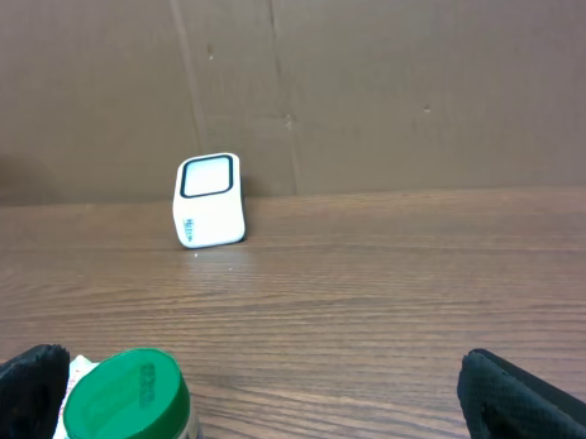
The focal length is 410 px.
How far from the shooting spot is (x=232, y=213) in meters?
0.520

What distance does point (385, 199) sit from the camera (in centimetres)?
59.8

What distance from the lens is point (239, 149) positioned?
2.128ft

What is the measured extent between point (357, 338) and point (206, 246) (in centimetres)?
25.2

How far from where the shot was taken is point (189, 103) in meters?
0.631

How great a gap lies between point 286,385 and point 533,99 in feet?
1.516

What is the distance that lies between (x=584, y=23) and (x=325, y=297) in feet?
1.400

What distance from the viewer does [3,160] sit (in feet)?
2.551

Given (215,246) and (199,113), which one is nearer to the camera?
(215,246)

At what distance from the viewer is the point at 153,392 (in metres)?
0.220

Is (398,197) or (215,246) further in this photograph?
(398,197)

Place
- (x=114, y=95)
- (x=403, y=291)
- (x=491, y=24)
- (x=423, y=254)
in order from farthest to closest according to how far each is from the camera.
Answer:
1. (x=114, y=95)
2. (x=491, y=24)
3. (x=423, y=254)
4. (x=403, y=291)

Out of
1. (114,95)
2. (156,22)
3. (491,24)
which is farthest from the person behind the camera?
(114,95)

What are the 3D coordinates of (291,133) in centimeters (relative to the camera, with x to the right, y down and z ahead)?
(-0.3, -12.9, 61.8)

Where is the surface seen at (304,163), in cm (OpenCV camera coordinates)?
(1.6, -8.6, 63.6)

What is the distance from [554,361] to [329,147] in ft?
1.288

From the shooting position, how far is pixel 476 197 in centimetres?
56.5

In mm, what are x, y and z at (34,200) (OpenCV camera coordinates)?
(-532, -39, 806)

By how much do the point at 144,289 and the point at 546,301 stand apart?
15.84 inches

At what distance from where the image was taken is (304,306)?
403 millimetres

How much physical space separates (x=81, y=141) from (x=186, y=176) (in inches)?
11.42

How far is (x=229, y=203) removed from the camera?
20.43 inches

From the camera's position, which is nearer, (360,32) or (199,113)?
(360,32)
